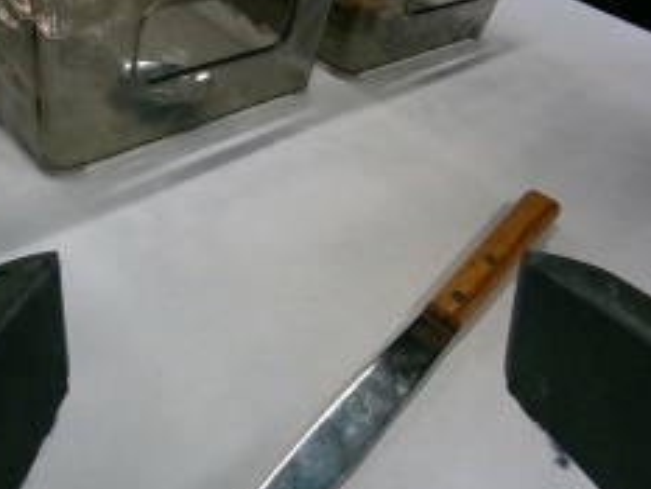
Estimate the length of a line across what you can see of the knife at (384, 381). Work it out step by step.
True size ≈ 1.5 cm
Endpoints: (366, 366), (407, 401)
Apparent size = √((407 − 366)² + (401 − 366)²) = 54 px
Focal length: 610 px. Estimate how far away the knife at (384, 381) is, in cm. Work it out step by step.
Depth = focal length × true size / apparent size = 610 × 1.5 / 54 = 16.9 cm
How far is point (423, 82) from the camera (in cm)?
34.3
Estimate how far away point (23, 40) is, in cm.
19.8
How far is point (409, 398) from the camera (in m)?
0.18
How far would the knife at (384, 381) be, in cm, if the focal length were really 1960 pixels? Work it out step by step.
Depth = focal length × true size / apparent size = 1960 × 1.5 / 54 = 54.4 cm
